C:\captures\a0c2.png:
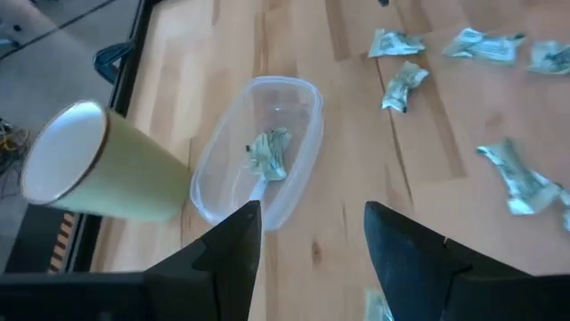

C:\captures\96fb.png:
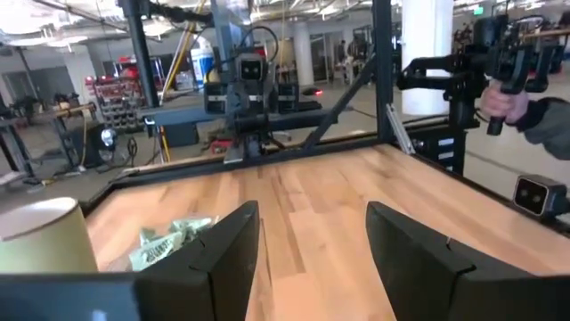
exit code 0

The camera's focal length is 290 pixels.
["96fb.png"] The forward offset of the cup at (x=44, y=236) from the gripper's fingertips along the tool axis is 168 millimeters.
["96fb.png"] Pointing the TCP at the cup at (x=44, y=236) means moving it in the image down.
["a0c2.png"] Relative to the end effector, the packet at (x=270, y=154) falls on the left.
